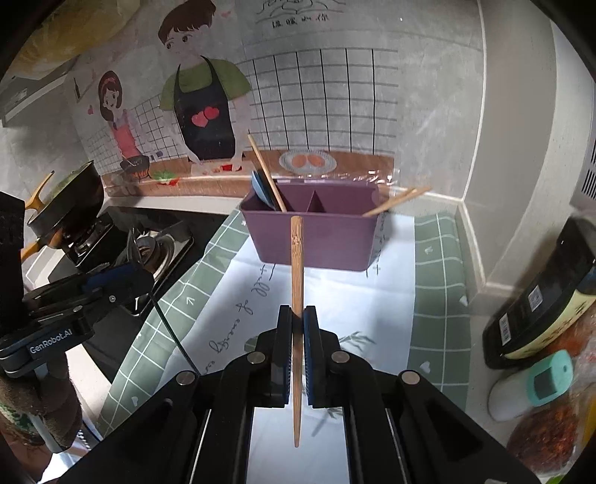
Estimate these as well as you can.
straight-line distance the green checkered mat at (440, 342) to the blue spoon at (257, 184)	34cm
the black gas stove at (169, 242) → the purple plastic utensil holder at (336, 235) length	36cm
